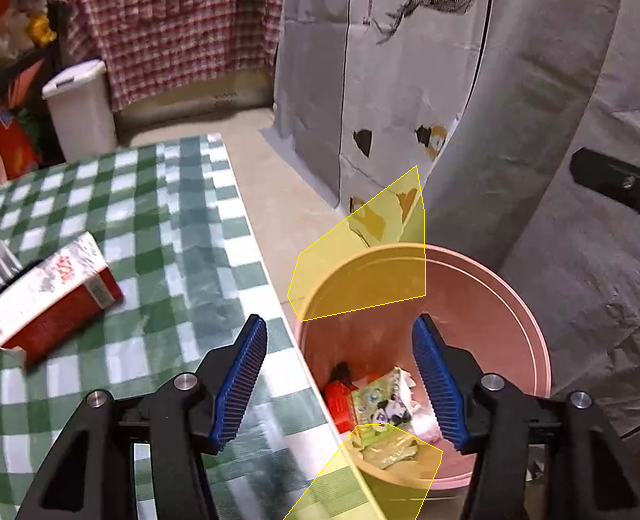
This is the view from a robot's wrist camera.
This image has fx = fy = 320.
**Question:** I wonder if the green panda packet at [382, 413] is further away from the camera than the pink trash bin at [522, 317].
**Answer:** Yes.

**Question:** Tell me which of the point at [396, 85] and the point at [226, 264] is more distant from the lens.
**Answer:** point at [396, 85]

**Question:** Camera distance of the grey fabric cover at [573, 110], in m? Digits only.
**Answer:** 0.223

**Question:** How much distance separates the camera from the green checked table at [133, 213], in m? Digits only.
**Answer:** 0.285

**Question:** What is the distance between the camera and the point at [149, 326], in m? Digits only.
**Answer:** 0.209

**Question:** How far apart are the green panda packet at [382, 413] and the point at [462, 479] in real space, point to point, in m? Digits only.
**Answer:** 0.185

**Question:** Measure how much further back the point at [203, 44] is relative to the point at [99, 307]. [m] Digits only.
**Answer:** 0.652

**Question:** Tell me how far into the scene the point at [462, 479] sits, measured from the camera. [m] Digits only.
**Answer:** 0.178

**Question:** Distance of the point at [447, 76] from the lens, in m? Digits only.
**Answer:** 0.368

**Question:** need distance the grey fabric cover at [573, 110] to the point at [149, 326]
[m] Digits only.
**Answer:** 0.437

